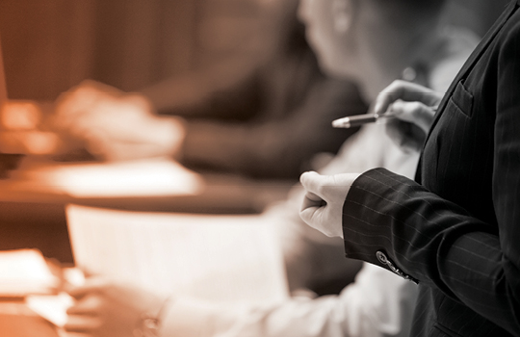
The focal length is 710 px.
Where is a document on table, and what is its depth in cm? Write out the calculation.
Location: (182, 253)
Edges: (70, 234), (284, 271)
Size in pixels = sqrt((284 - 70)^2 + (271 - 234)^2) = 217 px
Actual size ≈ 24.7 cm
Distance from the camera = focal length * actual size / size in pixels = 710 * 24.7 / 217 = 80.8 cm
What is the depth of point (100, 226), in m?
0.763
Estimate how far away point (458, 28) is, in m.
0.893
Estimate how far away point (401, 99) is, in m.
0.724
